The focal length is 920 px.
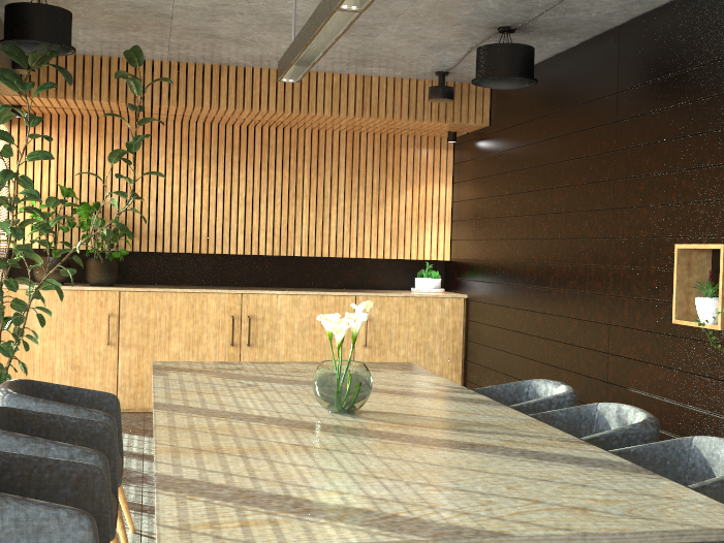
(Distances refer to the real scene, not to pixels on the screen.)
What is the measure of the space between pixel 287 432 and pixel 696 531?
1.80m

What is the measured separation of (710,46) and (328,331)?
3.21 m

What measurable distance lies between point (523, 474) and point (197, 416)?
5.32 ft

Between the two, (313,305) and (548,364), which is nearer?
(548,364)

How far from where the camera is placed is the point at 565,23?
6.95 m

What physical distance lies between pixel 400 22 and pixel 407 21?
0.22 feet

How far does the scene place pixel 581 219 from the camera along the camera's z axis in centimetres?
747

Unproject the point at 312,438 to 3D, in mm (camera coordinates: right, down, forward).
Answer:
(-207, 697, 3834)

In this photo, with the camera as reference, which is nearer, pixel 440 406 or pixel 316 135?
pixel 440 406

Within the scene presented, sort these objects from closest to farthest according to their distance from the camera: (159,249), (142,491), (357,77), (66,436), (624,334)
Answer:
(66,436)
(142,491)
(624,334)
(357,77)
(159,249)

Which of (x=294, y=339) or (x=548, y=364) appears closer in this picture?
(x=548, y=364)

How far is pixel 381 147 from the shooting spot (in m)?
10.5

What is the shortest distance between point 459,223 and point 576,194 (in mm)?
2924

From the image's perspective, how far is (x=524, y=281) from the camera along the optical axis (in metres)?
8.58

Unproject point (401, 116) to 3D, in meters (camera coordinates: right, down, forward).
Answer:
(0.40, -1.59, 9.36)

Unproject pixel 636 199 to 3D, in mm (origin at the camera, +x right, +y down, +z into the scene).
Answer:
(1984, -519, 6635)

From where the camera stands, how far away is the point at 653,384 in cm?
637

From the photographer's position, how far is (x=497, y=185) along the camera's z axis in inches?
366

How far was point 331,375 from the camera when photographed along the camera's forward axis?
14.3ft

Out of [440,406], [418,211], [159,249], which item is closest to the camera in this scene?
[440,406]

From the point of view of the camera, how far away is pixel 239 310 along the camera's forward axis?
9531mm

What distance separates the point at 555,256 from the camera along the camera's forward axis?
26.1 feet

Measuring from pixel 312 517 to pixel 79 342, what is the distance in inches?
276
